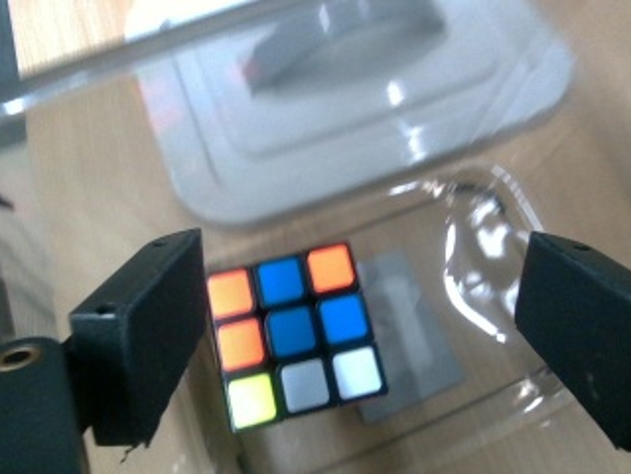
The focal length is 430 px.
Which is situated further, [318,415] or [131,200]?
[131,200]

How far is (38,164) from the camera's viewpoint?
23.9 centimetres

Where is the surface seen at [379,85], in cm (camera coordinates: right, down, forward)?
(3.8, -8.9, 25.2)

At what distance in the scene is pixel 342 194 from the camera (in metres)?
0.231

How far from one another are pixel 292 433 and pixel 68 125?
8.21 inches

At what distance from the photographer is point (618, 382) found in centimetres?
7.0

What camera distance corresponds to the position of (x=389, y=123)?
24.4 cm

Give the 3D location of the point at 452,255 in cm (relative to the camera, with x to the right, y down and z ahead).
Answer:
(7.1, 1.0, 22.1)

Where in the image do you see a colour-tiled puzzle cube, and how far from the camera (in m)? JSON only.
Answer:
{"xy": [294, 332], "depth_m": 0.162}

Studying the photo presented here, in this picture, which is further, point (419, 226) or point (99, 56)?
point (99, 56)

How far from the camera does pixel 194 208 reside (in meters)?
0.229

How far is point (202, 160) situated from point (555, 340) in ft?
0.648

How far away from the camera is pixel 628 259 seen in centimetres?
22.0

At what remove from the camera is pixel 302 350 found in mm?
160

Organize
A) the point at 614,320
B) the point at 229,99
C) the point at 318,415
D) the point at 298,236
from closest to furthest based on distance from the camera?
the point at 614,320 → the point at 318,415 → the point at 298,236 → the point at 229,99

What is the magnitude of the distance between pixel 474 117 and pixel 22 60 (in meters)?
0.270

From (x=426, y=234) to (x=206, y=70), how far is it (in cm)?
16.1

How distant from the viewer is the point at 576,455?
0.194 metres
